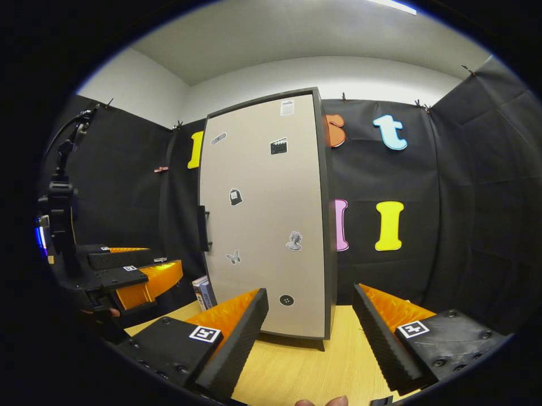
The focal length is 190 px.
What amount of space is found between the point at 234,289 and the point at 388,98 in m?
1.245

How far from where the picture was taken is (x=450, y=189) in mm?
501

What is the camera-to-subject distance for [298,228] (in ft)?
1.105

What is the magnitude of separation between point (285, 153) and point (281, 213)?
140 mm

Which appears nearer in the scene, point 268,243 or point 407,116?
point 268,243

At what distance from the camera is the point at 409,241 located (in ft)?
2.111

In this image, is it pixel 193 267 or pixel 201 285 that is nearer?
pixel 201 285

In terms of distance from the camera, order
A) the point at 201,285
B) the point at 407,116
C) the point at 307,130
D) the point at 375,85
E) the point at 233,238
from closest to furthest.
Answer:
1. the point at 307,130
2. the point at 233,238
3. the point at 201,285
4. the point at 407,116
5. the point at 375,85

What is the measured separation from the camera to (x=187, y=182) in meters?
1.104

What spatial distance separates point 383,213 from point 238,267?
0.667 m

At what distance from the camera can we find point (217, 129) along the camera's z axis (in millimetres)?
453

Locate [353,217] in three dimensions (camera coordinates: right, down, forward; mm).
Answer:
(367, 76, 748)

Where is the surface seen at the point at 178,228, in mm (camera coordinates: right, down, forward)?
(-623, 179, 1079)

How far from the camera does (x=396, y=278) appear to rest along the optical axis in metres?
0.657

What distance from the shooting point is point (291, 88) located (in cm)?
106.9

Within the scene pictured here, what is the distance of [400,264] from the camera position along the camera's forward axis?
65.5 centimetres

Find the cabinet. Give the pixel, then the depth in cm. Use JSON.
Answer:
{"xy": [266, 214], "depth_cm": 36.7}

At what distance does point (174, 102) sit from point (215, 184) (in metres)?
1.413
